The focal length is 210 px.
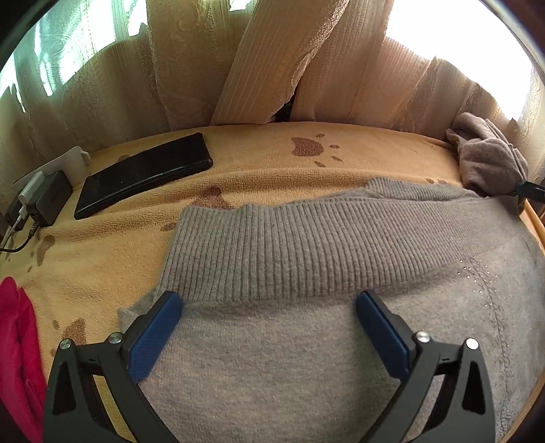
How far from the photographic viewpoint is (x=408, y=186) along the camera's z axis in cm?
16.9

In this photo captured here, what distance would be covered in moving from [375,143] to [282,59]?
6.11 inches

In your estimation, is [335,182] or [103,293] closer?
[103,293]

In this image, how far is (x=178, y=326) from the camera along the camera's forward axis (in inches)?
3.67

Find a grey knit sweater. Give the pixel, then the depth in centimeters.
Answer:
(273, 358), 8.5 centimeters

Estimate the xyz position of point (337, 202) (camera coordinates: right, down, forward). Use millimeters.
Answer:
(49, -21, 144)

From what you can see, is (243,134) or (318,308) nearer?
(318,308)

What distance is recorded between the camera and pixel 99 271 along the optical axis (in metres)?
0.12

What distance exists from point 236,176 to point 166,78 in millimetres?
159

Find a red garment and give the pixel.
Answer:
[17, 358]

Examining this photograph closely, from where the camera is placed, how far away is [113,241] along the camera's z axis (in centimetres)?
13.9

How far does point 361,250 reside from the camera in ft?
0.39

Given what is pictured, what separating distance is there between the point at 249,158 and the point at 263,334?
15.9 cm

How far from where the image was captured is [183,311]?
9.8 cm

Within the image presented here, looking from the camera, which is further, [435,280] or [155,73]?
[155,73]

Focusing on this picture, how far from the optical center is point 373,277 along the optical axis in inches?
4.26

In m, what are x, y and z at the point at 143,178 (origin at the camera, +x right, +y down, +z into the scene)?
(-0.121, -0.052, 0.173)

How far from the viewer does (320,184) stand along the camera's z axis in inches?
6.63

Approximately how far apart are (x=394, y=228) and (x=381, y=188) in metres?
0.04
